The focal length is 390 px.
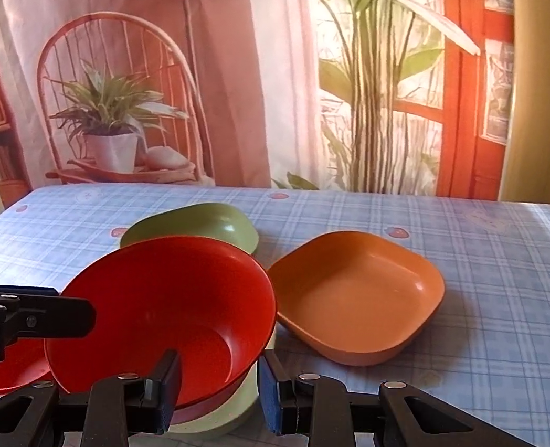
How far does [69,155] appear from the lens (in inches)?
31.89

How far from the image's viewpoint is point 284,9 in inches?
20.83

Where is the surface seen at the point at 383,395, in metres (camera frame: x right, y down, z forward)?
(0.027, 0.039, 0.084)

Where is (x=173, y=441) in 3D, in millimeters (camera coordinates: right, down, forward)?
(-68, 152, 240)

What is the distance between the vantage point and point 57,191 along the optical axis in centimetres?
65.7

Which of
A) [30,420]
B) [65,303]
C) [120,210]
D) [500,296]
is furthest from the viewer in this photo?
[120,210]

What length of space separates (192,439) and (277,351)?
0.340 ft

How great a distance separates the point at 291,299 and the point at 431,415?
0.936 feet

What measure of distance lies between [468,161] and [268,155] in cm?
33.1

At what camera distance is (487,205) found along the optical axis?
519mm

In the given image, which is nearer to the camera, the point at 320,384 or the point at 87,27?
the point at 320,384

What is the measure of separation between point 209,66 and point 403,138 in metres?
0.328

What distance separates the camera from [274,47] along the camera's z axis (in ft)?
1.864

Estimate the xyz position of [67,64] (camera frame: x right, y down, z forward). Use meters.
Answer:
(-0.404, -0.338, 0.677)

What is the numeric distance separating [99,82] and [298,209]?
1.551 ft

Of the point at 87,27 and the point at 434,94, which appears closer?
the point at 434,94

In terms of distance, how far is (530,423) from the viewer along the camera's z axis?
8.84 inches

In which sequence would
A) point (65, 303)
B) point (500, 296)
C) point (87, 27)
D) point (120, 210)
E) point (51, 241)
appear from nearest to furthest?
point (65, 303)
point (500, 296)
point (51, 241)
point (120, 210)
point (87, 27)

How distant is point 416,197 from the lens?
0.546 m

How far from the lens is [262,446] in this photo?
0.782 ft

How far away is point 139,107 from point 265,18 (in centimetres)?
29.6

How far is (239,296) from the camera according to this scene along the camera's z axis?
0.641 ft

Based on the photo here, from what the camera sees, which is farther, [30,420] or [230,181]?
[230,181]
